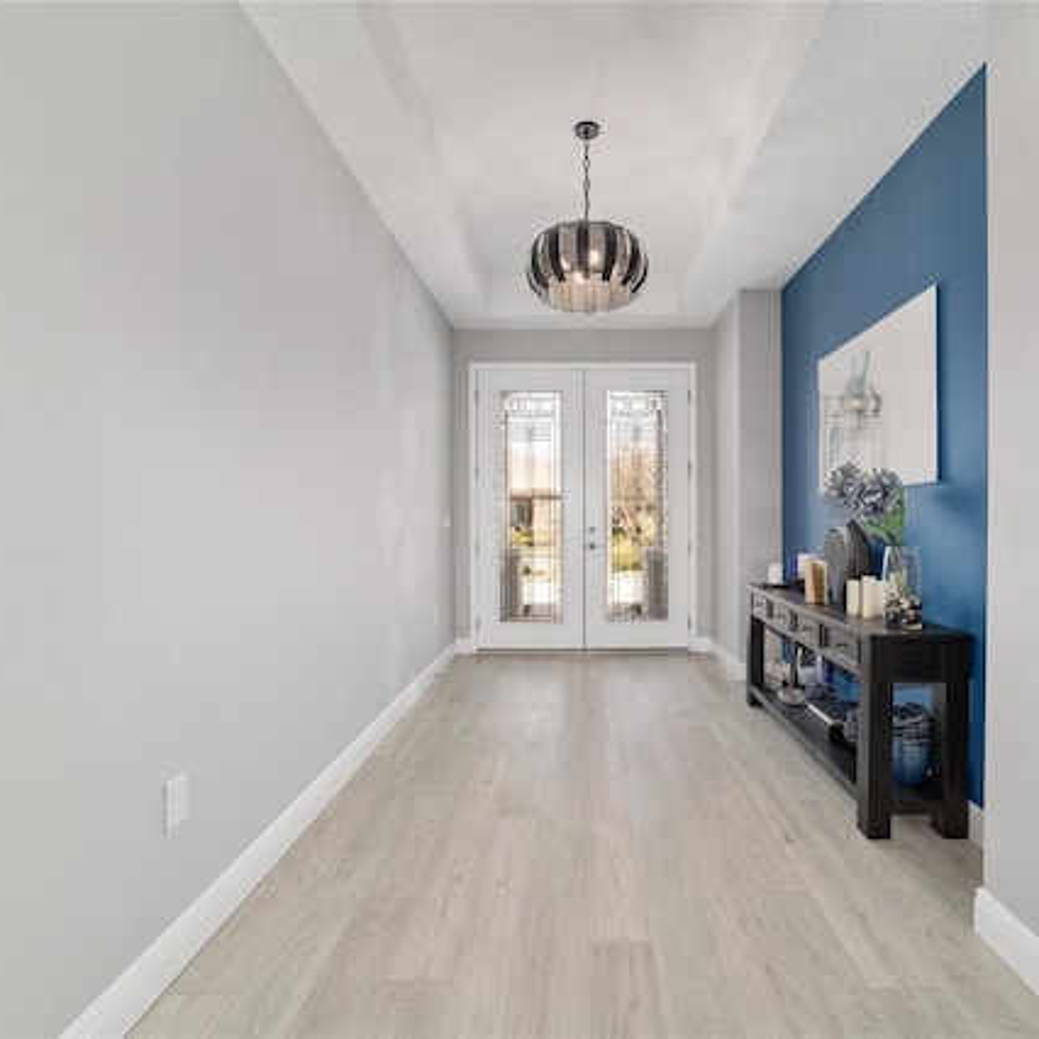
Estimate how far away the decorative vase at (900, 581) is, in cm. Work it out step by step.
Endpoints: (902, 545), (903, 628)
True size ≈ 31.6 cm
Apparent size = √((903 − 902)² + (628 − 545)²) = 83 px
Focal length ≈ 770 px
Distance = focal length × true size / apparent size = 770 × 31.6 / 83 = 293.2 cm
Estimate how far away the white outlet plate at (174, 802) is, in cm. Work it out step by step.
Endpoints: (175, 776), (176, 828)
True size ≈ 12.6 cm
Apparent size = √((176 − 175)² + (828 − 776)²) = 52 px
Distance = focal length × true size / apparent size = 770 × 12.6 / 52 = 186.6 cm
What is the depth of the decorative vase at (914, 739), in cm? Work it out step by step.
Endpoints: (912, 702), (910, 786)
True size ≈ 30.3 cm
Apparent size = √((912 − 910)² + (786 − 702)²) = 84 px
Distance = focal length × true size / apparent size = 770 × 30.3 / 84 = 277.8 cm
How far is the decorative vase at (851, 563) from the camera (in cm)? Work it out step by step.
Endpoints: (831, 527), (843, 609)
True size ≈ 36.2 cm
Apparent size = √((843 − 831)² + (609 − 527)²) = 83 px
Distance = focal length × true size / apparent size = 770 × 36.2 / 83 = 335.8 cm
